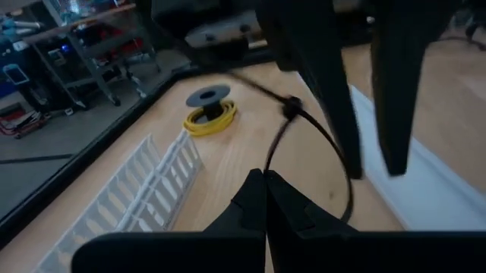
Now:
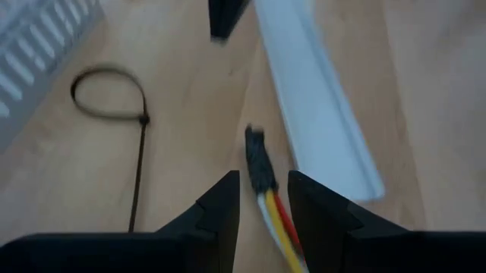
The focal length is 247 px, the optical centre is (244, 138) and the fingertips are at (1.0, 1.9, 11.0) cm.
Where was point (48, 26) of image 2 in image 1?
[166, 186]
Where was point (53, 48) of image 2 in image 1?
[169, 203]
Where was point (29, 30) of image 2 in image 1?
[155, 194]
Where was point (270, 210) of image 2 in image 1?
out of view
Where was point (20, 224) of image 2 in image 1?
out of view
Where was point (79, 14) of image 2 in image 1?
[187, 169]
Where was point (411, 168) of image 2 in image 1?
out of view
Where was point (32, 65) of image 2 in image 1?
[154, 223]
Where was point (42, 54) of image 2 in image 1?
[161, 210]
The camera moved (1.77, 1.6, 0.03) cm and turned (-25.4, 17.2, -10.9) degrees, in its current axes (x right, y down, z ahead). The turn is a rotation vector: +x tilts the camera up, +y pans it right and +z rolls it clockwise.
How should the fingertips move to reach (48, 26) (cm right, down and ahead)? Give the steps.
Match in image 1: (166, 186)
Lens distortion: small, but the point shifts too little to triangulate reliably
Depth by eye ~ 17.9 cm
Right of the camera ~ -14.5 cm
Down from the camera ~ -8.3 cm
Offset = (right, down, depth) - fingertips = (-14.5, -8.3, 17.9) - (1.0, 1.9, 11.0) = (-15.5, -10.2, 6.9) cm
Between the fingers? no
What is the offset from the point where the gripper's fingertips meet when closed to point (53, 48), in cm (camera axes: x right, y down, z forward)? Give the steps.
Match in image 1: (169, 203)
Lens distortion: small, but the point shifts too little to triangulate reliably
Depth by eye ~ 18.6 cm
Right of the camera ~ -14.6 cm
Down from the camera ~ -6.9 cm
Offset = (right, down, depth) - fingertips = (-14.6, -6.9, 18.6) - (1.0, 1.9, 11.0) = (-15.6, -8.8, 7.6) cm
Between the fingers? no
